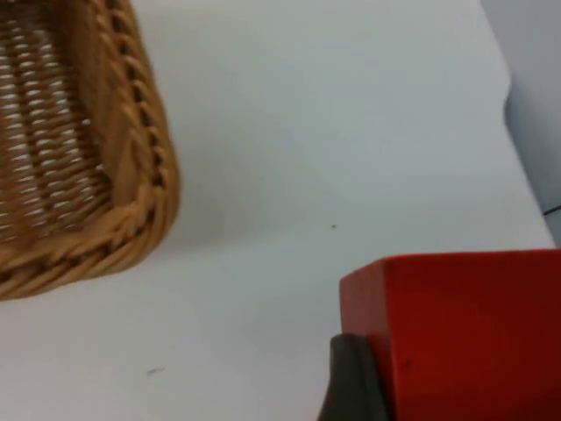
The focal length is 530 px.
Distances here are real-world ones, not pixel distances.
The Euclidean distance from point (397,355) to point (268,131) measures 0.350 metres.
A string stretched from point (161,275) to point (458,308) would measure 0.308 metres.
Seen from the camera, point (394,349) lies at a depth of 0.099 metres.
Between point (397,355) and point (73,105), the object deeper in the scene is point (73,105).
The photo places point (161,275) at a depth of 0.385 metres.
